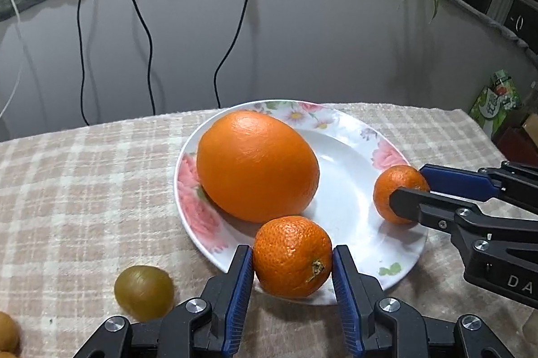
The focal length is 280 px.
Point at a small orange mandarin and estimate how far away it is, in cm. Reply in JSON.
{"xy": [293, 255], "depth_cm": 10.3}
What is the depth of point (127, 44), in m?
0.321
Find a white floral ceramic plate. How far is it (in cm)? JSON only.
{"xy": [344, 207], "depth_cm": 20.7}
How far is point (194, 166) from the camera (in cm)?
17.5
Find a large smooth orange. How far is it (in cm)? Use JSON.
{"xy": [257, 164], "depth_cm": 14.3}
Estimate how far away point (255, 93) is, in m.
0.475
